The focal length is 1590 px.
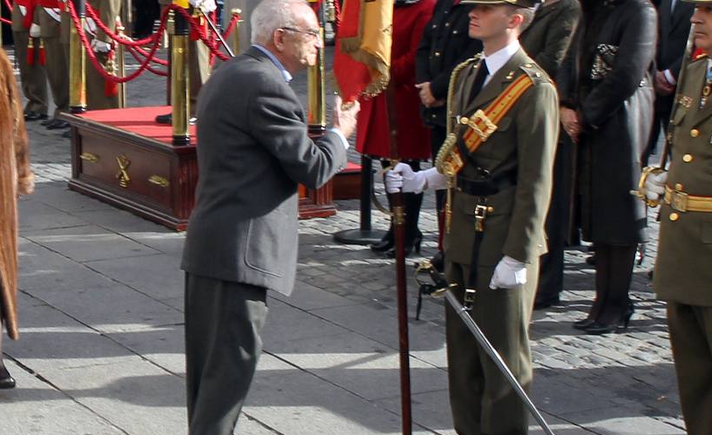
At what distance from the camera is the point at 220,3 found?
790 inches

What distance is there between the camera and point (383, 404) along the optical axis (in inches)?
262

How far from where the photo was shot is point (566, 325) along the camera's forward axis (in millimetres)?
7938

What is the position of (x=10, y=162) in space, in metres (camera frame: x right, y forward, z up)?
(-1.49, 6.80, 0.24)

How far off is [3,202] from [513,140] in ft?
7.74

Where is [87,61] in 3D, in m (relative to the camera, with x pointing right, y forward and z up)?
(-2.30, 13.53, 1.34)

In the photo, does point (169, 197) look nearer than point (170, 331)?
No

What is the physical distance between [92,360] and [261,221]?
7.52ft

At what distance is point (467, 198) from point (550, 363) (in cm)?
179

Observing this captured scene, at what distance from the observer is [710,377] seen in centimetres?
525

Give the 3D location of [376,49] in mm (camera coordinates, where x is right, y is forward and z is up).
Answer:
(82, 6226, 659)

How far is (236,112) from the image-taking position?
16.8 ft

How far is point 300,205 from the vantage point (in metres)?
10.1

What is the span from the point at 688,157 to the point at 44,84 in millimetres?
10190

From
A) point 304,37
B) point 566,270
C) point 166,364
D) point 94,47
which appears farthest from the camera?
point 94,47

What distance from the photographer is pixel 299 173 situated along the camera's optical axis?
17.0ft

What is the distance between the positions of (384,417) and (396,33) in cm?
300

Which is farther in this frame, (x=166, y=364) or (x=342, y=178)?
(x=342, y=178)

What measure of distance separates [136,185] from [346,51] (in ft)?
14.7

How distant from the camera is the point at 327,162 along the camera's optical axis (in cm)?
521

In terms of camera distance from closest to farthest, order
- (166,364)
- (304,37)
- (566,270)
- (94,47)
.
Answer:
(304,37) → (166,364) → (566,270) → (94,47)

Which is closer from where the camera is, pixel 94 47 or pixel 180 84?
pixel 180 84

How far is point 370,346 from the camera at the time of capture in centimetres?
750
